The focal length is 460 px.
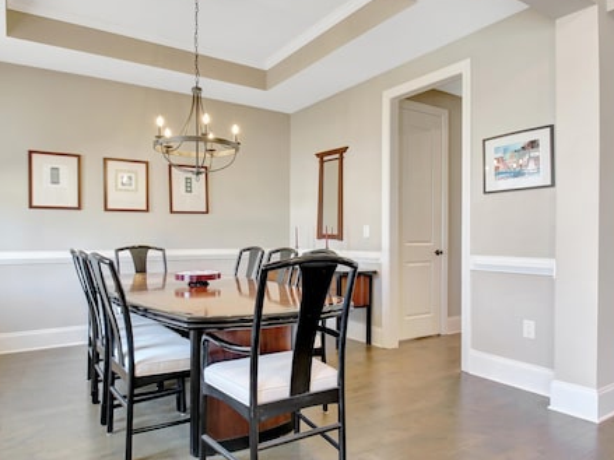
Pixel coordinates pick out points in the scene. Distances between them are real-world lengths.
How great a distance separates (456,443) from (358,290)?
216 cm

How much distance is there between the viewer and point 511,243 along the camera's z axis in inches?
129

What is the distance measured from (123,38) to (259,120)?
5.90 ft

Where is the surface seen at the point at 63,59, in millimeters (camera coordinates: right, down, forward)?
(-2109, -1471, 4016)

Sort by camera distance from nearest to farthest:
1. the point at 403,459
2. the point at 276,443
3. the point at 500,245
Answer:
the point at 276,443
the point at 403,459
the point at 500,245

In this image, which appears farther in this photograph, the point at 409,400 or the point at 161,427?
the point at 409,400

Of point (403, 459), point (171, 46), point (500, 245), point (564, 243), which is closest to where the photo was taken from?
point (403, 459)

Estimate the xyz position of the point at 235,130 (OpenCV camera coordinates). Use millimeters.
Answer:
(-497, -683, 3229)

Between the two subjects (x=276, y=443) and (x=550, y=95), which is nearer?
(x=276, y=443)

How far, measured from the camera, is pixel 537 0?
106 inches

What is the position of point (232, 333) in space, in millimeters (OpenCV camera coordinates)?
(-375, 525, 2296)

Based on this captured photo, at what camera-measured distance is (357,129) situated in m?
4.70

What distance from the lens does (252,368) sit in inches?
66.4

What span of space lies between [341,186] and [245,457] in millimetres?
3202

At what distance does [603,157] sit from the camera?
2693mm

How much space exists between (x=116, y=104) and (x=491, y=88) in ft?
11.2

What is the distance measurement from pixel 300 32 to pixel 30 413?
3570mm

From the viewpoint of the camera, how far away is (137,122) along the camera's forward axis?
4705 millimetres

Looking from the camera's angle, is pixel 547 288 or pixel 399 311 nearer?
pixel 547 288

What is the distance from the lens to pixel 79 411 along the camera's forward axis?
8.57 ft

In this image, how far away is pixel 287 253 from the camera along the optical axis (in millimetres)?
3695

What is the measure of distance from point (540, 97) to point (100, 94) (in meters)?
3.83

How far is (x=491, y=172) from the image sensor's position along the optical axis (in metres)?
3.41
